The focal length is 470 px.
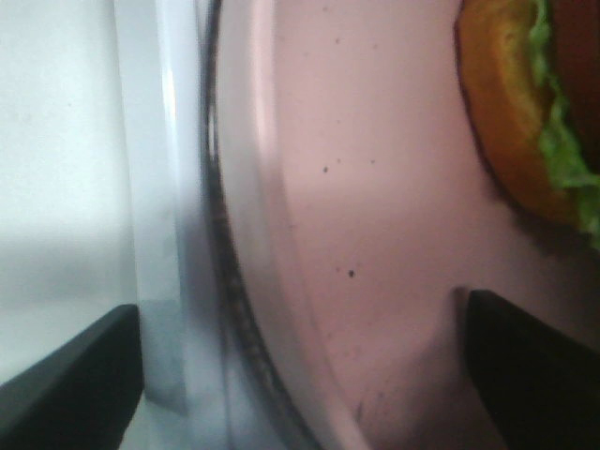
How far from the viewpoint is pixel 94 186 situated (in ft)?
0.38

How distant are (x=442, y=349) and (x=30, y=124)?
111 mm

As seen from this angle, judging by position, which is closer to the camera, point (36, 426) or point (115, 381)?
point (36, 426)

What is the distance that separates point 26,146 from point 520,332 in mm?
115

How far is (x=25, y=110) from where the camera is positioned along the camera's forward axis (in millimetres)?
107

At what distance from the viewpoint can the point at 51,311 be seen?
11.2cm

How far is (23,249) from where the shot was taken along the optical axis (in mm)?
108

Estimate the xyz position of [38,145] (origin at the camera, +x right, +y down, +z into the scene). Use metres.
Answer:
(-0.060, -0.014, 0.109)

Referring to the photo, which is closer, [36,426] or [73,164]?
[36,426]

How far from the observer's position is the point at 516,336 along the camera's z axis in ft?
0.32

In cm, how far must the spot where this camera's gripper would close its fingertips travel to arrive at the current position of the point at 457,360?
3.9

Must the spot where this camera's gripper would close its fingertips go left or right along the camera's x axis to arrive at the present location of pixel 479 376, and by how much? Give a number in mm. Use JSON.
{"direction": "right", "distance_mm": 41}

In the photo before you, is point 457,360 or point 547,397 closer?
point 547,397

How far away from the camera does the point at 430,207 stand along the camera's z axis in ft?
0.39

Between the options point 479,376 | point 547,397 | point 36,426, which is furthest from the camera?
point 479,376

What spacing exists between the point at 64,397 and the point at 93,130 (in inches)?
2.64

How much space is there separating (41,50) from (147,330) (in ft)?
0.22

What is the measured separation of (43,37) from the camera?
10.9cm

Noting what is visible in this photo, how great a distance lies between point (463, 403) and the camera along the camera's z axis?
114 mm

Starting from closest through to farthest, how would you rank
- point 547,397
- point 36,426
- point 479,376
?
1. point 36,426
2. point 547,397
3. point 479,376

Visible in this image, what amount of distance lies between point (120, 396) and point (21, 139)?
0.06 m

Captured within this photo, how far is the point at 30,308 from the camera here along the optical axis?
11.0 centimetres

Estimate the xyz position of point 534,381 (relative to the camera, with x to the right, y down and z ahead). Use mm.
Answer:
(45, 33, 90)

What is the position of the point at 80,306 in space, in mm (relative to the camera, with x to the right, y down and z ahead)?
(-54, 24, 115)

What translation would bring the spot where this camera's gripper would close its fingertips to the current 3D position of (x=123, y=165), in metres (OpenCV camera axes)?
(-0.045, -0.042, 0.000)

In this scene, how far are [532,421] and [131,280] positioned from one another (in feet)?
0.31
